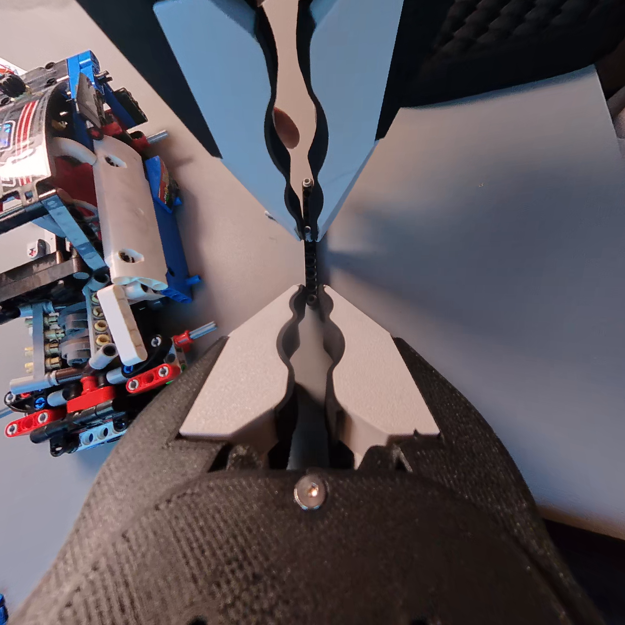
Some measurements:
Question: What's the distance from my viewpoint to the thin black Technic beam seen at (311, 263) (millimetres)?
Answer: about 157 mm

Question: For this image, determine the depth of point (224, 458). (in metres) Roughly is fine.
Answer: about 0.06 m

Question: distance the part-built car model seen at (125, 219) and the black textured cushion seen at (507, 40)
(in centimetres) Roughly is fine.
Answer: about 25 cm

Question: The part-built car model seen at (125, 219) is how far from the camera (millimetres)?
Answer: about 136 mm

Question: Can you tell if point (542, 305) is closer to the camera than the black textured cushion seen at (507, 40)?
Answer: yep

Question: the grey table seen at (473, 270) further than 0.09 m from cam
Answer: yep

